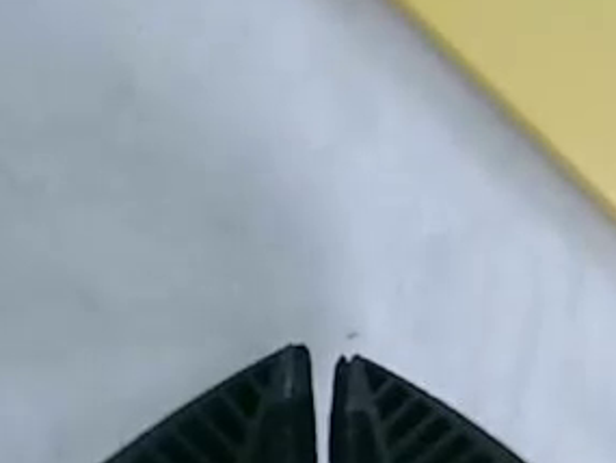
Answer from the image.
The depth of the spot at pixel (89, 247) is 12.5 centimetres.
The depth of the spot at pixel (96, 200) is 12.3 centimetres.
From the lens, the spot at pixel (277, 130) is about 12.1 centimetres away.
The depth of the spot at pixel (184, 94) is 12.0 centimetres.
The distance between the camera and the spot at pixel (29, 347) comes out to 12.8 centimetres.
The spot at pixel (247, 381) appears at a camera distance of 11.6 centimetres.
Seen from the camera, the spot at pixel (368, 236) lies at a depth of 12.4 centimetres.
